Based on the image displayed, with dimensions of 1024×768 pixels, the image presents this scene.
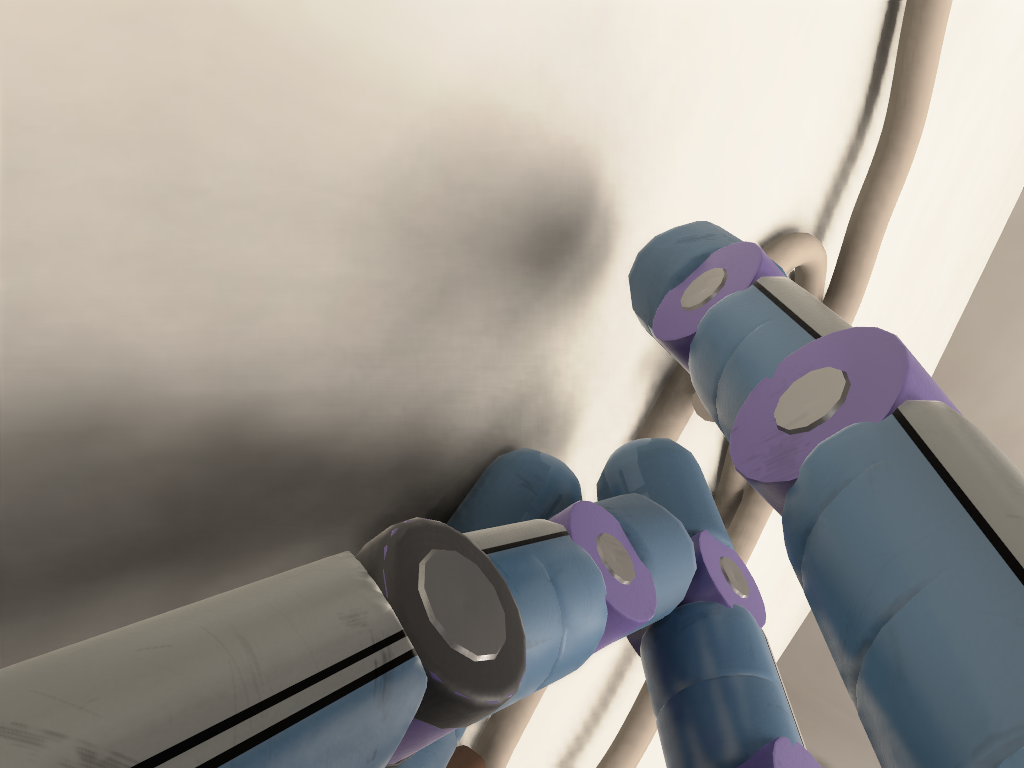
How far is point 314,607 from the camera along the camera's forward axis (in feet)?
0.279

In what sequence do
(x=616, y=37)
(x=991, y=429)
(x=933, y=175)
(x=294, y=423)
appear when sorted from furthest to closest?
(x=991, y=429), (x=933, y=175), (x=616, y=37), (x=294, y=423)

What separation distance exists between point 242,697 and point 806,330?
74 mm

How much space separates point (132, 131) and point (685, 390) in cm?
18.3

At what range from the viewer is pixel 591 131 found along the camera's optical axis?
0.521ft

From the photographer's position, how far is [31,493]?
0.319 ft

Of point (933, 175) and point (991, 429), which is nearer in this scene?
point (933, 175)

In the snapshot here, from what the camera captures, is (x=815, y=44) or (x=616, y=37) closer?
(x=616, y=37)

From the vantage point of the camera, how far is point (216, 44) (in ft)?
0.298

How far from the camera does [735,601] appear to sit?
0.539ft

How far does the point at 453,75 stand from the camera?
12.2 cm

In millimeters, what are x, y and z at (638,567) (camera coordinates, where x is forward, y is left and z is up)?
(141, -19, -27)

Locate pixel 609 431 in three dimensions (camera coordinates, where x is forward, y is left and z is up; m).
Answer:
(0.237, -0.024, -0.012)

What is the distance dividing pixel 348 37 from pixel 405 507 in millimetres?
86

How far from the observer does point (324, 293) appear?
4.77 inches

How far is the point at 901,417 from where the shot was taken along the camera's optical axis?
89 millimetres

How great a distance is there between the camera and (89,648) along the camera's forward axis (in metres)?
0.070

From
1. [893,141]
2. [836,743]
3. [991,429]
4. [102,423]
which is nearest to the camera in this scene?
[102,423]

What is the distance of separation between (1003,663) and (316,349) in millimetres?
88

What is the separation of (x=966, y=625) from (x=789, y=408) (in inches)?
1.44

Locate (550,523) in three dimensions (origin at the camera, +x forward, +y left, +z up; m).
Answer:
(0.131, -0.005, -0.019)

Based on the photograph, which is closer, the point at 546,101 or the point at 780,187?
the point at 546,101
